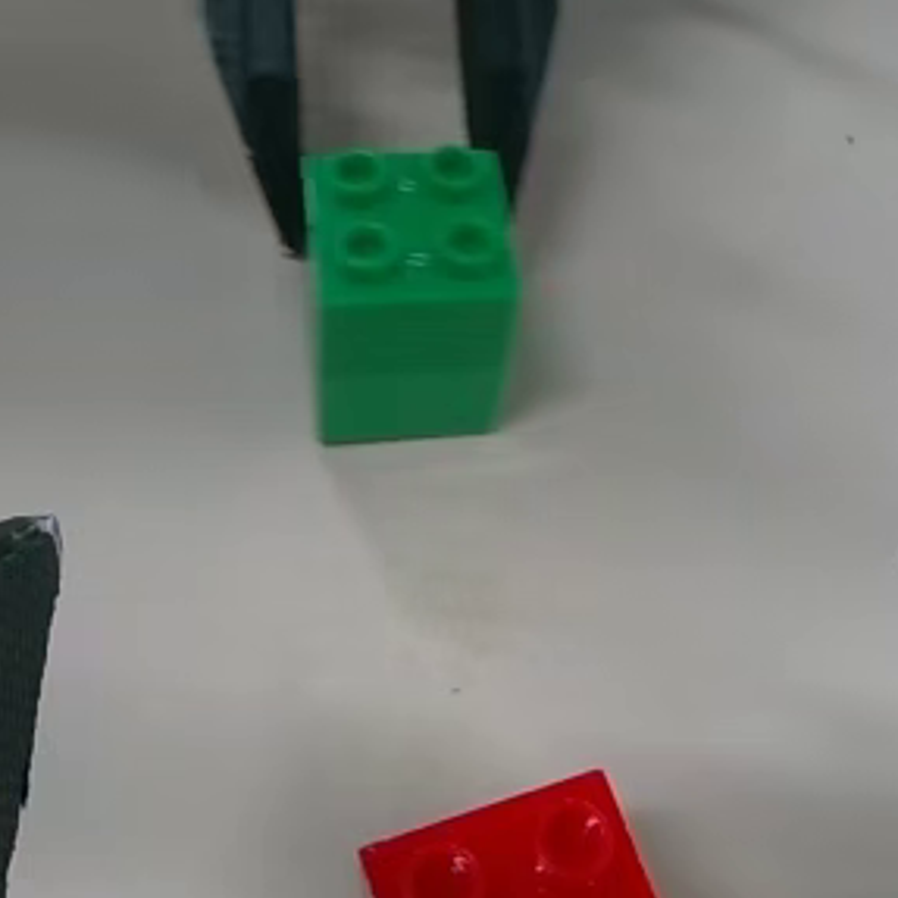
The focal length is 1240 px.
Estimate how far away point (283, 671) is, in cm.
17.9
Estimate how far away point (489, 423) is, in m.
0.199
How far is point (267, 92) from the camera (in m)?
0.199
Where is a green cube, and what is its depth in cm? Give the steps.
Position in the image: (408, 226)
Edges: (407, 154), (422, 436)
Size in the image = sqrt((422 - 407)^2 + (436 - 154)^2) = 282 px
Real size ≈ 4.4 cm
Distance from the camera = focal length * real size / size in the image = 1240 * 4.4 / 282 = 19.3 cm
